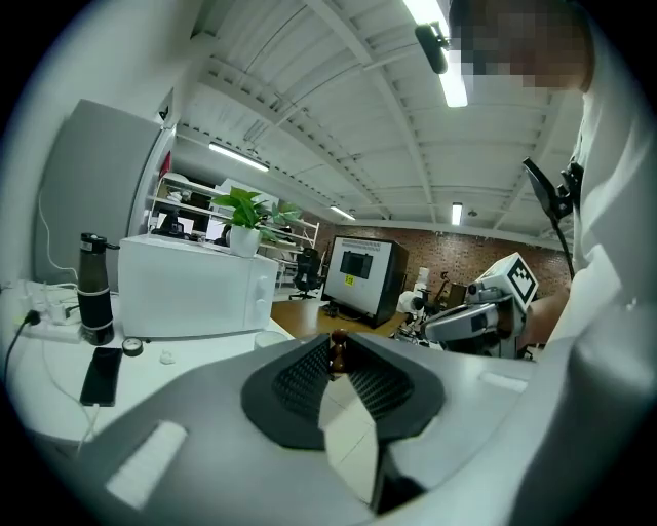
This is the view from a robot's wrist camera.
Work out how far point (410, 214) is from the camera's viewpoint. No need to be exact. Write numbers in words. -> Four hundred twenty-two centimetres
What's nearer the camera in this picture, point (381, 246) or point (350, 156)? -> Point (381, 246)
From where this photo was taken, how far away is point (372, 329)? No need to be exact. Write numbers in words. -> Seventy-eight centimetres
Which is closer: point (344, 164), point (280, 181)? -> Point (344, 164)
